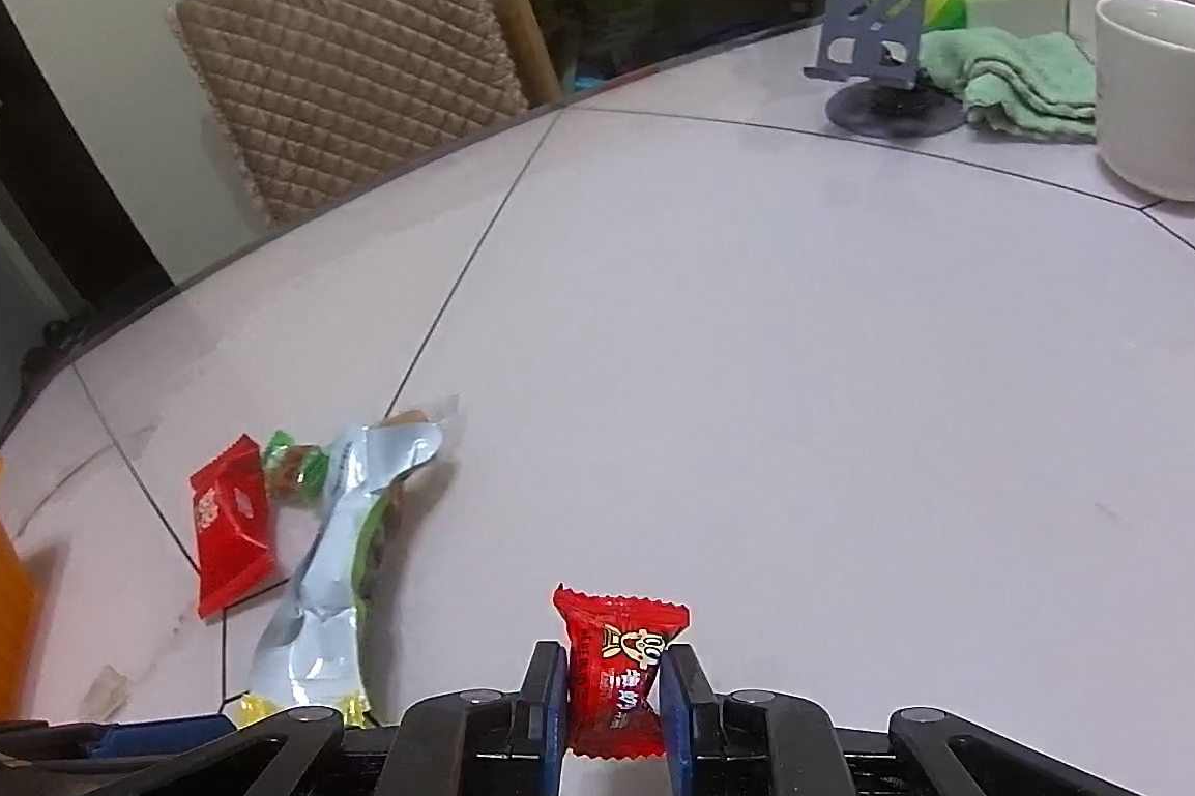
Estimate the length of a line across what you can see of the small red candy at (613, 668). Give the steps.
Actual size ≈ 3.2 cm
Edges: (602, 758), (622, 595)
Size in pixels = √((622 − 602)² + (758 − 595)²) = 164 px
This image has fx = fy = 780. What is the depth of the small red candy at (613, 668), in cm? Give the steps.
Depth = focal length × actual size ÷ size in pixels = 780 × 3.2 ÷ 164 = 15.2 cm
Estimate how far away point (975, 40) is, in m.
0.351
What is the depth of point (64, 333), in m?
2.455
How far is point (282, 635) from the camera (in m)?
0.247
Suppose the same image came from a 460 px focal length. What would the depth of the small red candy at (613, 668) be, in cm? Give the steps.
Depth = focal length × actual size ÷ size in pixels = 460 × 3.2 ÷ 164 = 9.0 cm
